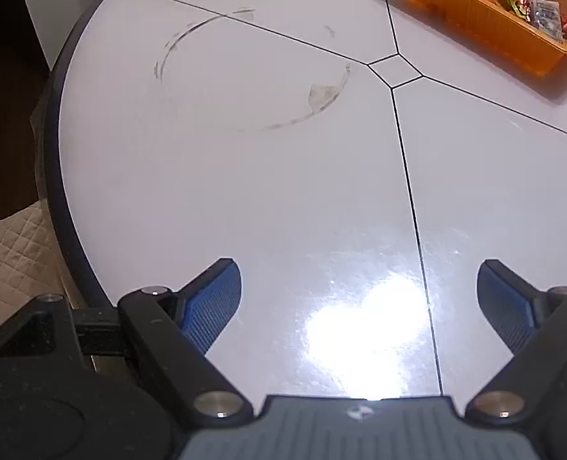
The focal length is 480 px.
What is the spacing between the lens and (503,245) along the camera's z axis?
0.38 meters

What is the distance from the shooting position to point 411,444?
0.185 feet

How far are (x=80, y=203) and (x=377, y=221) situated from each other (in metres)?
0.27

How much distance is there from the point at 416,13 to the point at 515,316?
55.2 centimetres

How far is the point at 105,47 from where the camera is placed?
0.54 meters

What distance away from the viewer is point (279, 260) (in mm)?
380

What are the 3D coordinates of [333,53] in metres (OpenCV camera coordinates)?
(0.054, -0.199, 0.514)

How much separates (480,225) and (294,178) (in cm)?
16.7

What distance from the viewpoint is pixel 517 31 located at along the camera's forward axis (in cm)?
46.0

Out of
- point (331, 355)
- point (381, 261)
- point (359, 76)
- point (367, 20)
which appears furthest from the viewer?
point (367, 20)

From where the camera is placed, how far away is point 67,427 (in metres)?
0.06

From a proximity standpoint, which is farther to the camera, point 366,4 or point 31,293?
point 31,293

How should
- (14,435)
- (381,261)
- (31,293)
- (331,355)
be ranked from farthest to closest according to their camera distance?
(31,293) > (381,261) > (331,355) > (14,435)

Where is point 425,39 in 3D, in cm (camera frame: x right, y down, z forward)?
(16.8, -22.7, 52.6)

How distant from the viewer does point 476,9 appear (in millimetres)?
483

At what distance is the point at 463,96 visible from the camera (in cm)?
47.1

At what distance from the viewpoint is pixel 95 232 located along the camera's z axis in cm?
39.8

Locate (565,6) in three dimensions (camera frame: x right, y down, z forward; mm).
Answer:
(394, -309, 538)

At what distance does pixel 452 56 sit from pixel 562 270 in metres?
0.29

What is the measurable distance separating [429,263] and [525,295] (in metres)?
0.28

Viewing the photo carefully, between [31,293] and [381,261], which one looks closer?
[381,261]

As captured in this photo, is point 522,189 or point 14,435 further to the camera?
point 522,189

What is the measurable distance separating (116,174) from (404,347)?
292 millimetres
